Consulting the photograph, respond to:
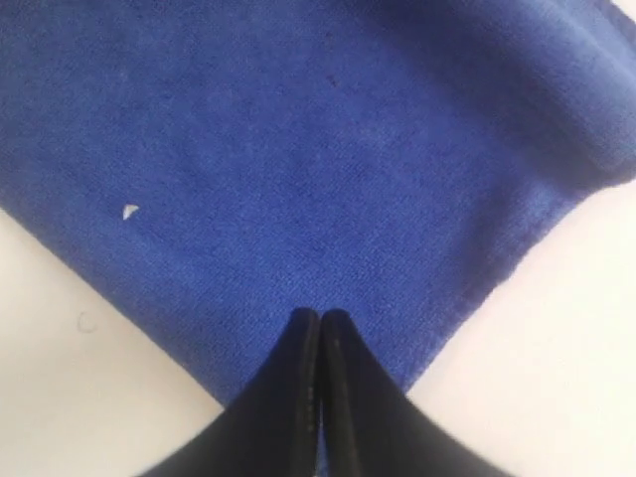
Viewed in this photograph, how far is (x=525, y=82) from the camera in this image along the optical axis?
0.150 metres

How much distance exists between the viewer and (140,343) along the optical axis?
0.555 ft

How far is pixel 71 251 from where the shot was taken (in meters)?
0.162

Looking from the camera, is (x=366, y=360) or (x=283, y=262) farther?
(x=283, y=262)

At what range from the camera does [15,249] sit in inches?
6.68

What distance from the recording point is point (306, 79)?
0.528 ft

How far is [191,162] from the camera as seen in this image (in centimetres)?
16.3

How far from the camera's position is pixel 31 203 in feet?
0.530

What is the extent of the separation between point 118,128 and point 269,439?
13.0 cm

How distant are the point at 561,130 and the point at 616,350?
7.3cm

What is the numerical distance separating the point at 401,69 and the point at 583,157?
62 mm

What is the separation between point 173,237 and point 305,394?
0.095 meters

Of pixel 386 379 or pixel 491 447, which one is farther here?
pixel 491 447

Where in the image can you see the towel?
(298, 149)

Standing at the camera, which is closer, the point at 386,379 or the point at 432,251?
the point at 386,379

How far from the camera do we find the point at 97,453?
17.3cm

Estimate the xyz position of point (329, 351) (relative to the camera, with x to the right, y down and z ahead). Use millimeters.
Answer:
(2, 26, 94)

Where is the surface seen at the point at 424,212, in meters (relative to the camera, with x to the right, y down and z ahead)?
(0.035, -0.002, 0.158)
